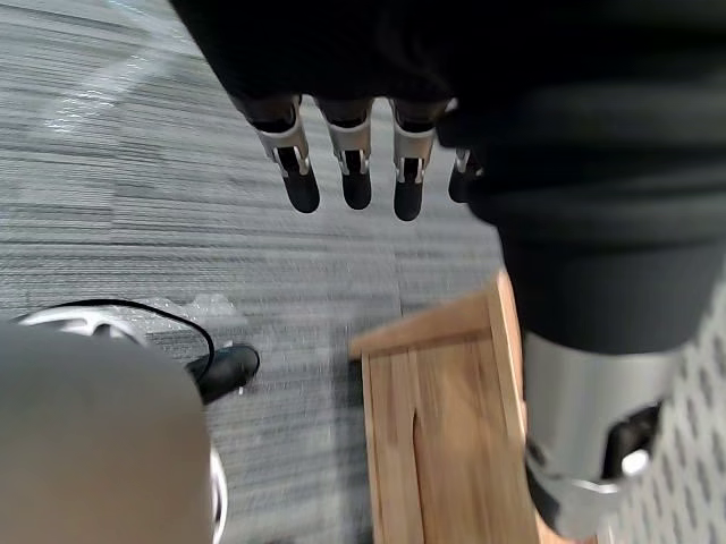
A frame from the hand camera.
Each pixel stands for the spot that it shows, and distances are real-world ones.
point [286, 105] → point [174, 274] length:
60 cm
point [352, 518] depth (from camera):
60 cm
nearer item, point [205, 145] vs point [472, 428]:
point [472, 428]
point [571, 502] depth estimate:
7 cm
